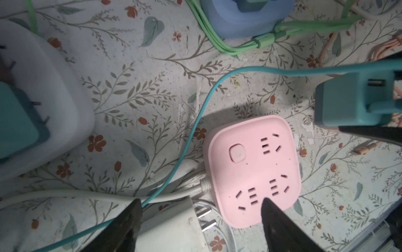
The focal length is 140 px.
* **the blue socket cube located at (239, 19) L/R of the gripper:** right
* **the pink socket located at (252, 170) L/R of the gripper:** right
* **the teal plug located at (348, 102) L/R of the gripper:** right
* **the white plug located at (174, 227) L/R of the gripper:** left
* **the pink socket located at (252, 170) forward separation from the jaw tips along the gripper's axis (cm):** 5
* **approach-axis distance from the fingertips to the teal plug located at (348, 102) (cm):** 4
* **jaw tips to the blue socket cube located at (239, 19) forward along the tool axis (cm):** 11
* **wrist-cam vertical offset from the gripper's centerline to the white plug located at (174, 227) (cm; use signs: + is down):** +5
